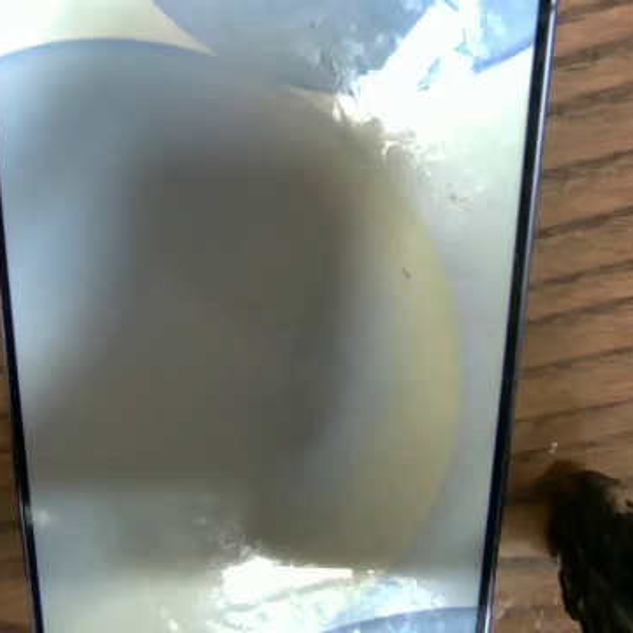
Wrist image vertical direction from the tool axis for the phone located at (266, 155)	Up.
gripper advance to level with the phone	12 mm.
